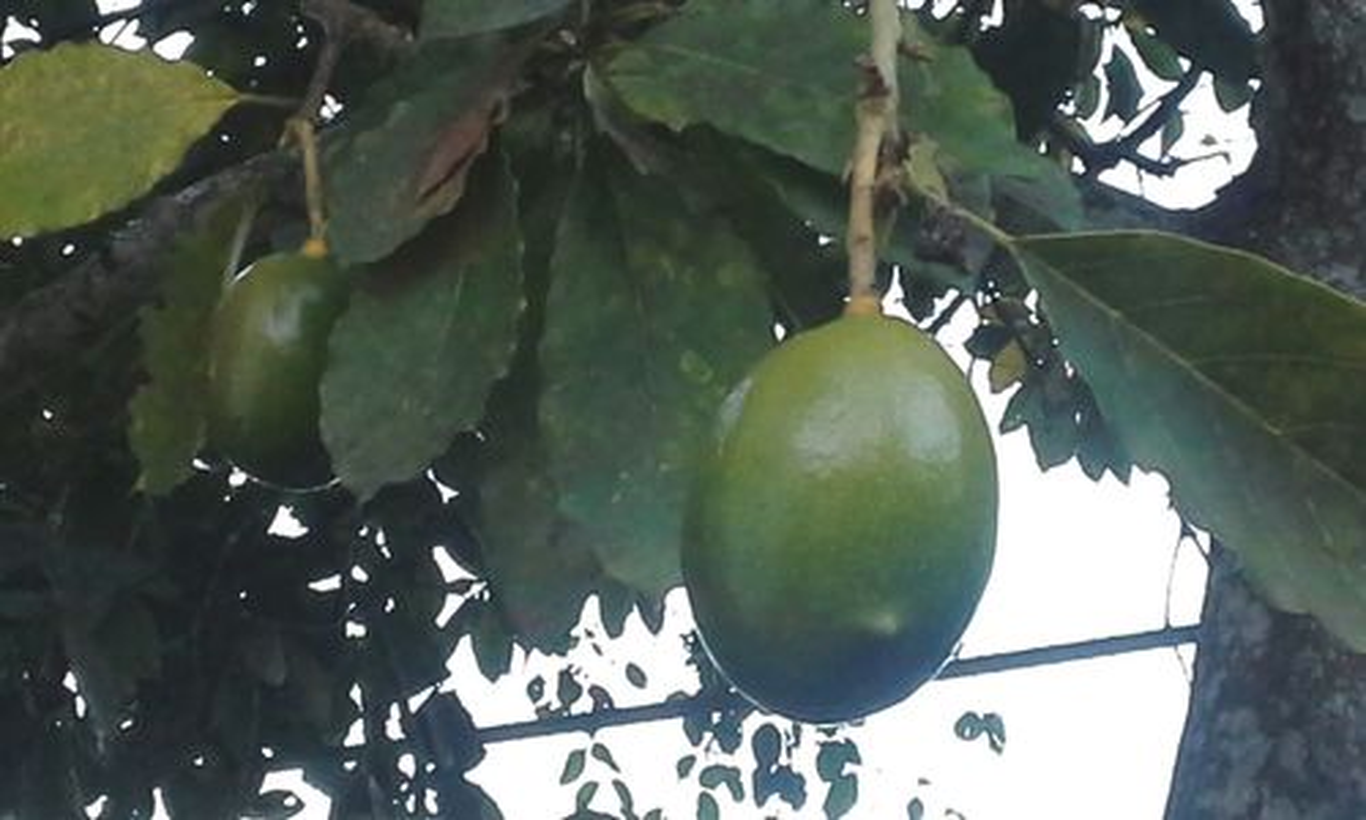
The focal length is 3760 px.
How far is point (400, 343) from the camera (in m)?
1.204
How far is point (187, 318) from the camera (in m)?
1.303
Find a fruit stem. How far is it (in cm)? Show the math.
Position in the image: (310, 176)
Edge pixels: (301, 118), (321, 241)
Size in the image = sqrt((321 - 301)**2 + (241 - 118)**2) = 125 px
True size ~ 4.1 cm
Distance from the camera = focal length * true size / size in the image = 3760 * 4.1 / 125 = 123.3 cm
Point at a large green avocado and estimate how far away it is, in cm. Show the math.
Position in the image: (842, 520)
Edge pixels: (799, 717), (886, 318)
Size in the image = sqrt((886 - 799)**2 + (717 - 318)**2) = 408 px
True size ~ 11.1 cm
Distance from the camera = focal length * true size / size in the image = 3760 * 11.1 / 408 = 102.3 cm
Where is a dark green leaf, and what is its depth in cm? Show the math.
Position in the image: (640, 364)
Edge pixels: (624, 578), (657, 184)
Size in the image = sqrt((657 - 624)**2 + (578 - 184)**2) = 395 px
True size ~ 12.6 cm
Distance from the camera = focal length * true size / size in the image = 3760 * 12.6 / 395 = 119.9 cm
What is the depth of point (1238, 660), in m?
1.842
